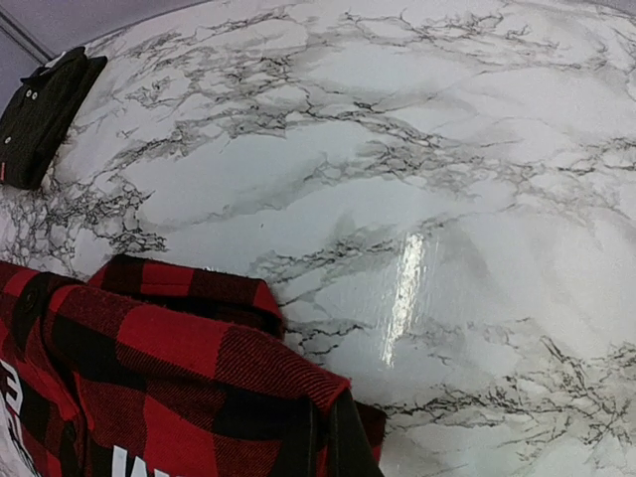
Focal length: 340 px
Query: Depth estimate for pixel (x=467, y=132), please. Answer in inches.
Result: 8.1 in
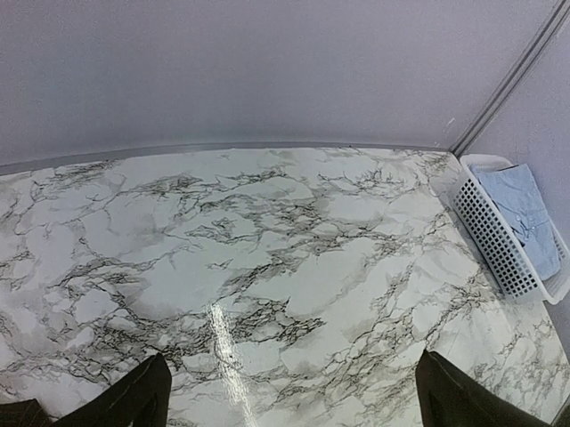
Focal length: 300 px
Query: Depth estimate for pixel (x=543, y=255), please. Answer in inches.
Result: 19.7 in
